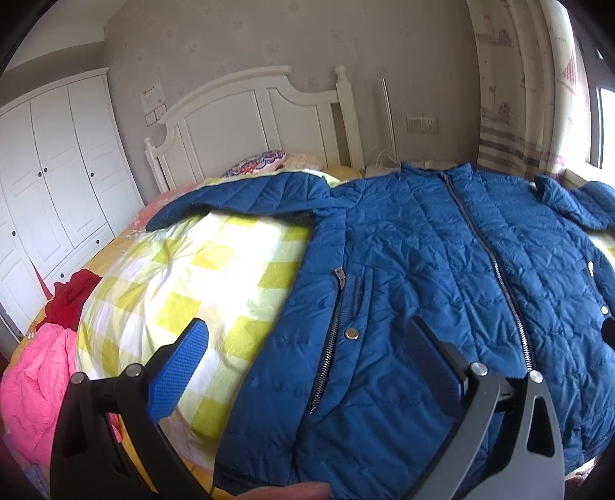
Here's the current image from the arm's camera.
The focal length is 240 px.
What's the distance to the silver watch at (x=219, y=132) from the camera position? I can't tell, because I don't see any silver watch.
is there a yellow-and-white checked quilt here Yep.
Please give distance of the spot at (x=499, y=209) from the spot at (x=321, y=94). roughly 99.5 centimeters
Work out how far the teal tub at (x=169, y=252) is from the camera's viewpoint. This photo doesn't show any teal tub.
